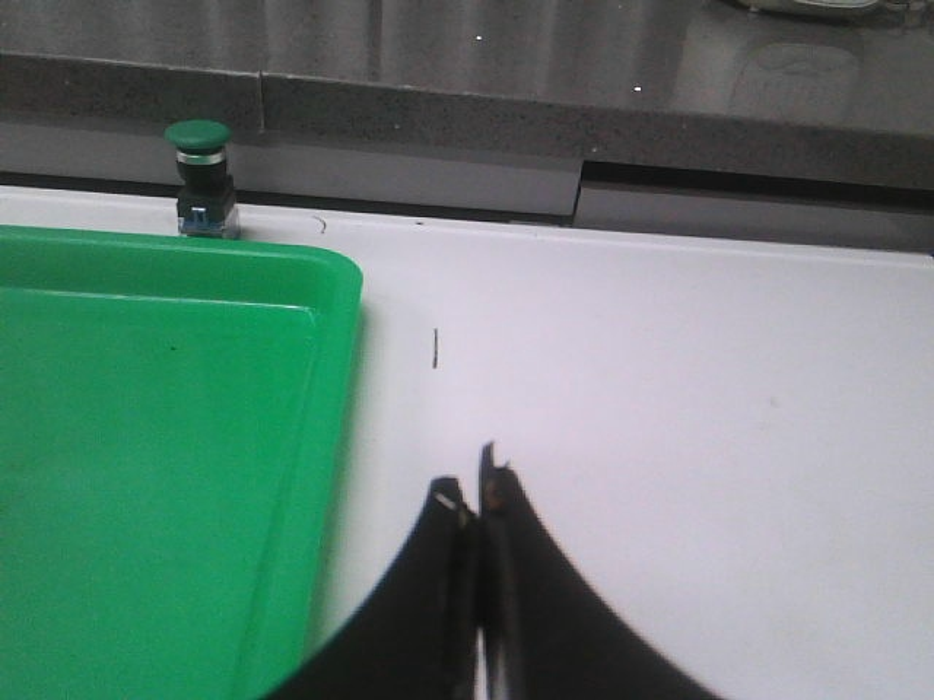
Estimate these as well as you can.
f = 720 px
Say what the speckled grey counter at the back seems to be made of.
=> It seems to be made of polished stone, such as granite or quartz.
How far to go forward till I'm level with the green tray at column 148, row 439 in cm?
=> 18
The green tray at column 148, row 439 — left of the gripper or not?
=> Yes
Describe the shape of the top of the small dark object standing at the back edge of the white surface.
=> Its top is a round, flattened disc.
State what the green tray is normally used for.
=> It is normally used for holding or carrying items.
